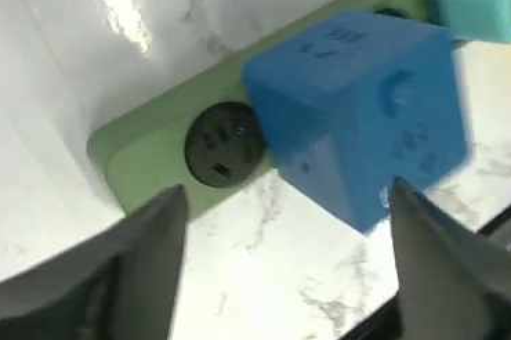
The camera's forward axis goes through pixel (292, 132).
Question: Using camera axes x forward, y right, z down, what displacement in m would take the gripper's fingertips to the green power strip?
Answer: [0.057, -0.058, -0.012]

